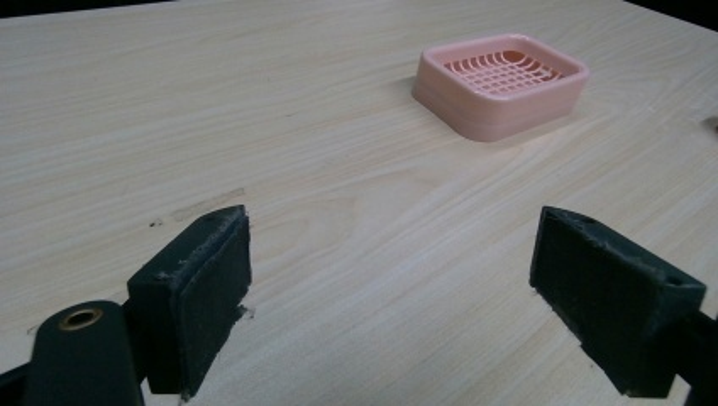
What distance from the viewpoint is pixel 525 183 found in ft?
0.773

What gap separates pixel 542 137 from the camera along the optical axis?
27.4cm

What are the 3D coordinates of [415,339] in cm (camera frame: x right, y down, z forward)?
(2.4, 5.9, 15.9)

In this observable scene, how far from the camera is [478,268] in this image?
18.7 centimetres

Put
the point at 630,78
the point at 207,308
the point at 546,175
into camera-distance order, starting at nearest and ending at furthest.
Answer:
1. the point at 207,308
2. the point at 546,175
3. the point at 630,78

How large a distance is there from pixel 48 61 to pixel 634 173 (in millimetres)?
443

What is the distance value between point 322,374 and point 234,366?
3.5cm

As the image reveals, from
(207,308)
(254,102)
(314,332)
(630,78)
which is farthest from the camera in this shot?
(630,78)

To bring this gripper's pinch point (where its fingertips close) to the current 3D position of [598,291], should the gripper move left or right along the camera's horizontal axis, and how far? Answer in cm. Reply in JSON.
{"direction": "right", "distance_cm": 4.0}

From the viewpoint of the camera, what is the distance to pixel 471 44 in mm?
301

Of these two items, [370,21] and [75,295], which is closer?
[75,295]

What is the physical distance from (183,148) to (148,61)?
0.399ft

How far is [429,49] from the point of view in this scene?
284 mm

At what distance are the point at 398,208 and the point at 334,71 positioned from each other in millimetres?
161

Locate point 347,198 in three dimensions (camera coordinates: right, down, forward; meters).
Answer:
(-0.007, -0.003, 0.213)

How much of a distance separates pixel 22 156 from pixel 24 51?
0.461 feet

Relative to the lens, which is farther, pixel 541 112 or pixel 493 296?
pixel 541 112

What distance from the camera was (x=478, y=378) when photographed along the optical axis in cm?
15.0

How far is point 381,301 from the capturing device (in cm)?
17.0

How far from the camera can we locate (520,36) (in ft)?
1.051

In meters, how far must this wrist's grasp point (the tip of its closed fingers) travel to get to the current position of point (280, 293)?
0.079

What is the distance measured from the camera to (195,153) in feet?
0.749

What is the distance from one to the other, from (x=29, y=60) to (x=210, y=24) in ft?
0.482

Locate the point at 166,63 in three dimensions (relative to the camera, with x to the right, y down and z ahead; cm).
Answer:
(-15.8, -11.5, 29.9)

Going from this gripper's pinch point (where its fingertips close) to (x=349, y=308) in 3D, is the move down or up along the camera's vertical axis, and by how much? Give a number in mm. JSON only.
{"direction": "down", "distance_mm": 40}

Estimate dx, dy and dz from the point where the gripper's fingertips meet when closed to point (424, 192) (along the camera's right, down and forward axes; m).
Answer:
(0.030, -0.014, 0.108)

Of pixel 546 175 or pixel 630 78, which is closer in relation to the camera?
pixel 546 175
